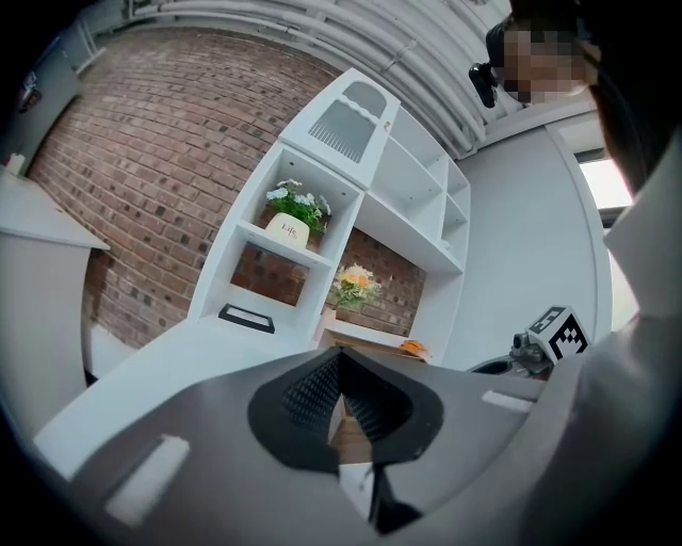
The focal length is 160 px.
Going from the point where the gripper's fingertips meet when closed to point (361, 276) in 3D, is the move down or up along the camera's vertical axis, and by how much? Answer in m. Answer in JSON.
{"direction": "up", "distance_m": 0.034}

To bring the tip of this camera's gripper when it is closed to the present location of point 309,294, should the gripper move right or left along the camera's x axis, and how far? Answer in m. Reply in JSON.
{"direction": "left", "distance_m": 0.106}

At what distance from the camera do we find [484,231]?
100.3 centimetres

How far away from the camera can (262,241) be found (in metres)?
0.44

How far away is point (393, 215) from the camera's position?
0.54 metres

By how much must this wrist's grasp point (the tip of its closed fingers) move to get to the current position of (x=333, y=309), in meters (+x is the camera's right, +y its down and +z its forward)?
(-0.037, 0.091, 0.466)

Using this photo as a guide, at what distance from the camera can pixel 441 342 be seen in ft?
2.33

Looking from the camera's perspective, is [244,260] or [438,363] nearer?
[244,260]

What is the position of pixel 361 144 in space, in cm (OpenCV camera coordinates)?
(7.0, -42.3, 45.6)

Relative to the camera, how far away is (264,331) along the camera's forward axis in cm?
40.1

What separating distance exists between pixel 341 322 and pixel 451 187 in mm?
1157

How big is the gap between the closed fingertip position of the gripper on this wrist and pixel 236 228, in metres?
0.37

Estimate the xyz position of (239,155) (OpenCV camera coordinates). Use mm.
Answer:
(-460, -523, 564)

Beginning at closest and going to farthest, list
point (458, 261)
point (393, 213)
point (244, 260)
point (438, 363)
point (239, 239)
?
point (239, 239) → point (393, 213) → point (244, 260) → point (438, 363) → point (458, 261)

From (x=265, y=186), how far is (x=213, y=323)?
0.39 m

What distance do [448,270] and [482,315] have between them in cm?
46.3

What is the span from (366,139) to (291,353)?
694 millimetres

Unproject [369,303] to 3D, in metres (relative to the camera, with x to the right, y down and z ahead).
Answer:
(0.156, 0.182, 0.867)

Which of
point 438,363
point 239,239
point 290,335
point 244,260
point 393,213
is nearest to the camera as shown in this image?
point 239,239

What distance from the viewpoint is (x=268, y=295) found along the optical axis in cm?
63.9

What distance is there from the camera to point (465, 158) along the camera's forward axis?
4.330 ft

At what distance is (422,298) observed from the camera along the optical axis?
3.029 ft

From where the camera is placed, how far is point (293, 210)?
0.43 metres

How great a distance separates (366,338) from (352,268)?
42.4cm

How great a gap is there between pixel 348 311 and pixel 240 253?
0.57 meters

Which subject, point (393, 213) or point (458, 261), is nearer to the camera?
point (393, 213)

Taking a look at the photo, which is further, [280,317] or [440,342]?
[440,342]
